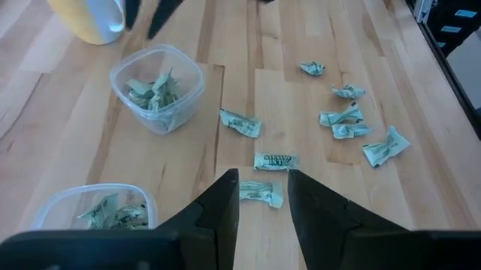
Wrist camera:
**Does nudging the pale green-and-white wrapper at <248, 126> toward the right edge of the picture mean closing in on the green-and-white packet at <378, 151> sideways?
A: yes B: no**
A

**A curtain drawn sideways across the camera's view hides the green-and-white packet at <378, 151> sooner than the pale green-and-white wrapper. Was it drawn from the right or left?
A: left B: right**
B

